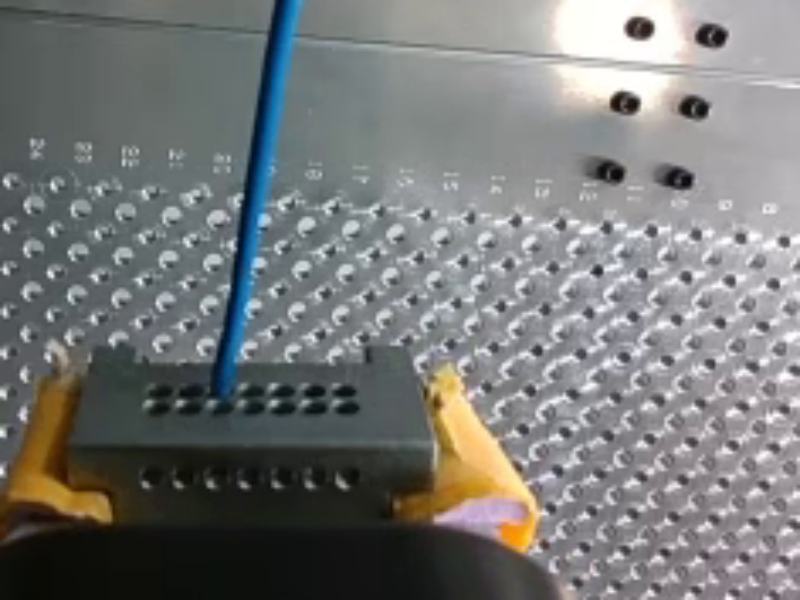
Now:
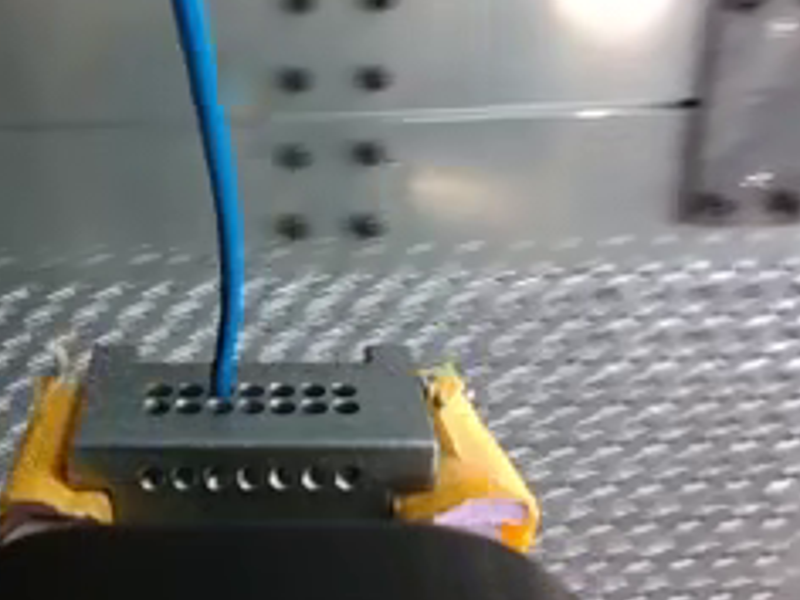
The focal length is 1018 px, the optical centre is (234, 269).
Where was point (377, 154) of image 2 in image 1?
[700, 109]
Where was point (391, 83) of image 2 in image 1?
[725, 41]
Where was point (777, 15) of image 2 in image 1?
out of view
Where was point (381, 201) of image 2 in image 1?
[692, 155]
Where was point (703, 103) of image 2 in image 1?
out of view
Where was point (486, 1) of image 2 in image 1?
out of view
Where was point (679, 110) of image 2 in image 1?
out of view
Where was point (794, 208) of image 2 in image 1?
out of view
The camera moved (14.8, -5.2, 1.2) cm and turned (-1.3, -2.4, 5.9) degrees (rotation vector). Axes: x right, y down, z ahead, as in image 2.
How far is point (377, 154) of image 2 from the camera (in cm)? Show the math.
Match in image 1: (700, 109)
Lens distortion: small
With the camera's turn undone = (700, 109) rotated by (1.3, 2.4, -5.9) degrees = (734, 31)
Disparity in x = 734 - 377 = 357 px
Pixels from centre = 734 - 234 = 500 px
Depth = (focal length * move right - pixels from centre * move ahead) / disparity = (1018 * 14.8 - 500 * 1.2) / 357 = (15066.4 - 600) / 357 = 14466.4 / 357 = 40.5 cm
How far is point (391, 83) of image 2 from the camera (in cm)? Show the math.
Match in image 1: (725, 41)
Lens distortion: small
With the camera's turn undone = (725, 41) rotated by (1.3, 2.4, -5.9) degrees = (754, -41)
Disparity in x = 754 - 391 = 363 px
Pixels from centre = 754 - 234 = 520 px
Depth = (focal length * move right - pixels from centre * move ahead) / disparity = (1018 * 14.8 - 520 * 1.2) / 363 = (15066.4 - 624) / 363 = 14442.4 / 363 = 39.8 cm
